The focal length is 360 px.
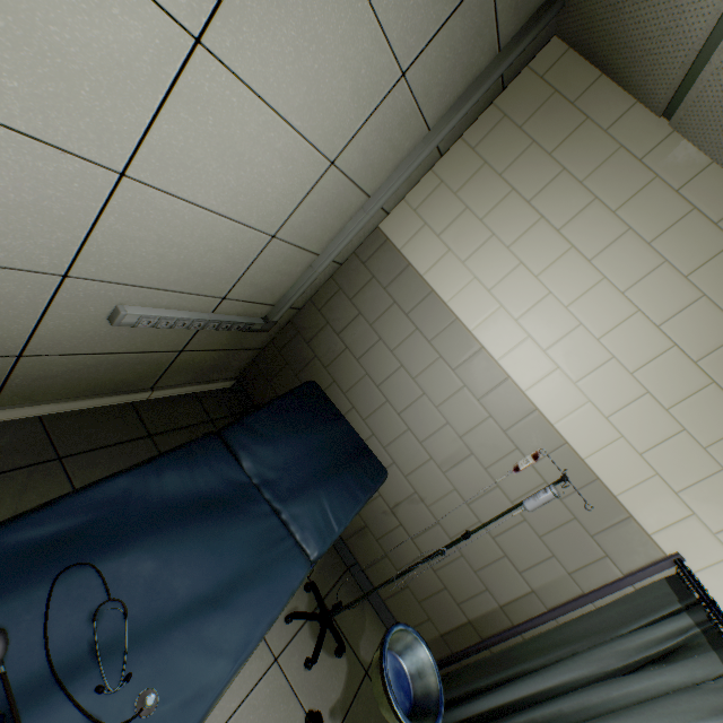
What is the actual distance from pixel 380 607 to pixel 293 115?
311 centimetres

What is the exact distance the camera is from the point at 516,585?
231 centimetres

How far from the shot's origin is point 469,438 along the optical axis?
94.0 inches

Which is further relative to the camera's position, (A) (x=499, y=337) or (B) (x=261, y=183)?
(A) (x=499, y=337)

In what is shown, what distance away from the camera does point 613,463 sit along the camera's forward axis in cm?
206

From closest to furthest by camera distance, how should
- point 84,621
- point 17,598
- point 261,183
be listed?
point 17,598
point 84,621
point 261,183

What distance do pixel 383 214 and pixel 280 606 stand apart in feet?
7.50

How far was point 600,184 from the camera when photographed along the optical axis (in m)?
2.03

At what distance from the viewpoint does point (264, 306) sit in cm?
251

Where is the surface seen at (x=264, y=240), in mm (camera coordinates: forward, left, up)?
(1959, 523, 658)

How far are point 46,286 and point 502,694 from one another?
110 inches

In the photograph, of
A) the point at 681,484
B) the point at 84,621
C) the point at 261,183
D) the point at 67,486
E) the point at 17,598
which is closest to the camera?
the point at 17,598

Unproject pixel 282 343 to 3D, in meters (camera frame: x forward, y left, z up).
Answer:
(2.97, 0.64, 0.14)

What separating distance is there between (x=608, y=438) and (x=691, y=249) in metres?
1.09

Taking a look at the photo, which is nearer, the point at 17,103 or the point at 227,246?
the point at 17,103

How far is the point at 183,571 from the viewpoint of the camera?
46.3 inches

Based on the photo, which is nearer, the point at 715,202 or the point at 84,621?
the point at 84,621

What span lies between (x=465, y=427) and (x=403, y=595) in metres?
1.35

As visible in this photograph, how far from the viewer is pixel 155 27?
39.0 inches

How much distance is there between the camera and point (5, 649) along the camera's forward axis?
2.56ft

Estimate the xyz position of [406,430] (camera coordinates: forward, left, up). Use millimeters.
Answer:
(2566, -317, -493)

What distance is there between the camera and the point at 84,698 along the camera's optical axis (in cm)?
84

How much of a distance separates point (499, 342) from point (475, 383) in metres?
0.30
